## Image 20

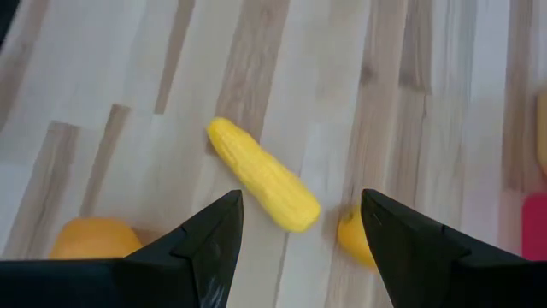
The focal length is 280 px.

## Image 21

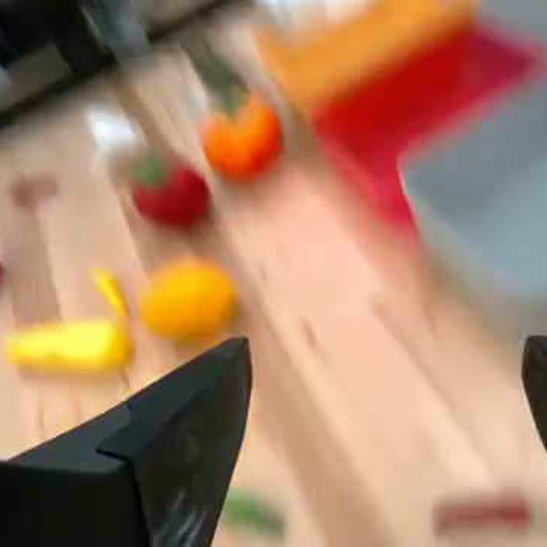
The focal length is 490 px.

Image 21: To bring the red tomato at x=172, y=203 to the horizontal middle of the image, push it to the right.
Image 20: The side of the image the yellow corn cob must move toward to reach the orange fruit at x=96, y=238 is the left.
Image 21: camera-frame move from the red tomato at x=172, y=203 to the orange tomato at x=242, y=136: 58 mm right, 63 mm up and 15 mm forward
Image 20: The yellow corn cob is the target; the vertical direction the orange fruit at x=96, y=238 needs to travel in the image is up.
